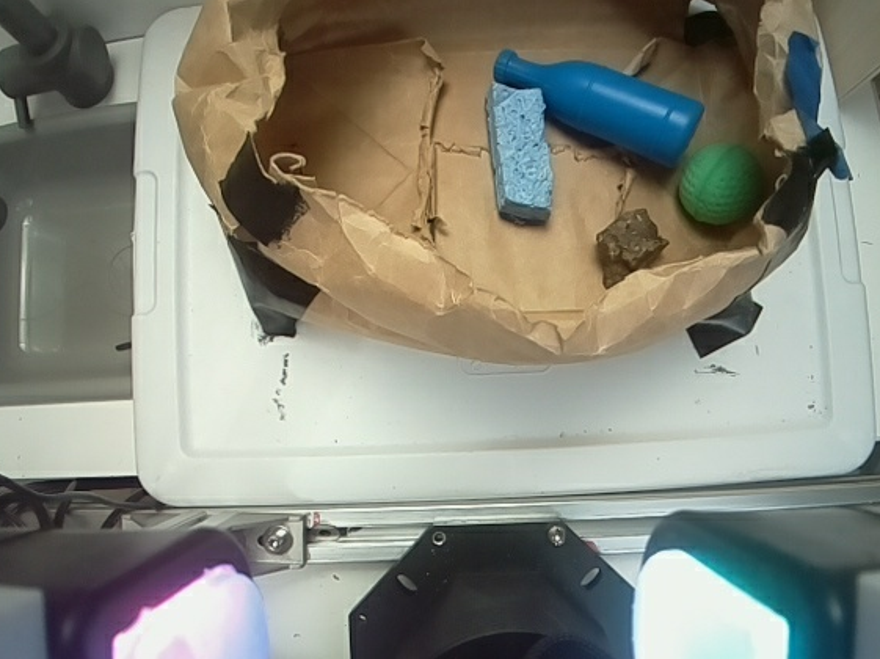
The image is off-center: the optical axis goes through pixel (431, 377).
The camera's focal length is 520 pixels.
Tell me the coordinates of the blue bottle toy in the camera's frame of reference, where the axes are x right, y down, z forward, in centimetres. (9.7, -13.0, 24.7)
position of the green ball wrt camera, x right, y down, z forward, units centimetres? (14.6, -10.1, 24.9)
